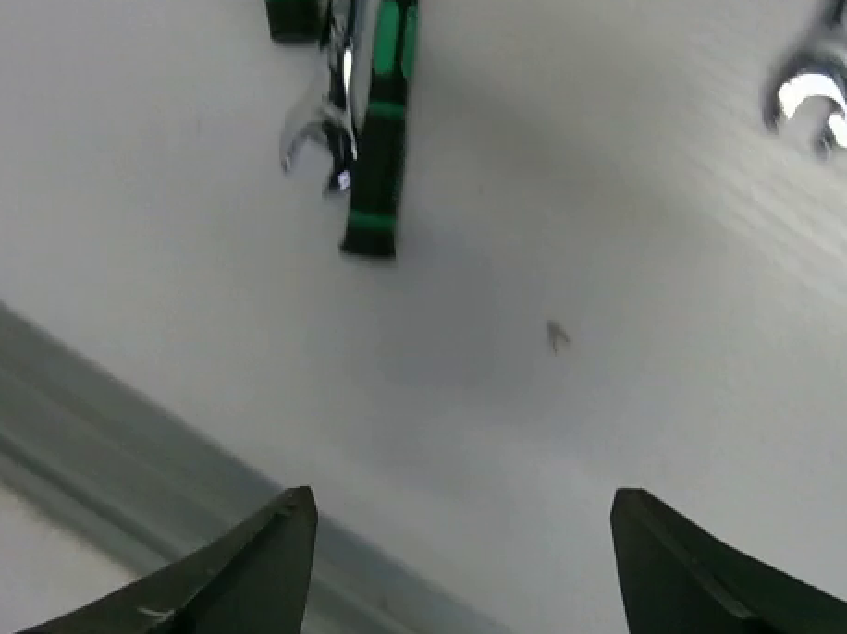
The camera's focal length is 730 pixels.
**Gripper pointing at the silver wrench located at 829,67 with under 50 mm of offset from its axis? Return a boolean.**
false

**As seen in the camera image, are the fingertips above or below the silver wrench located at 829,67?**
below

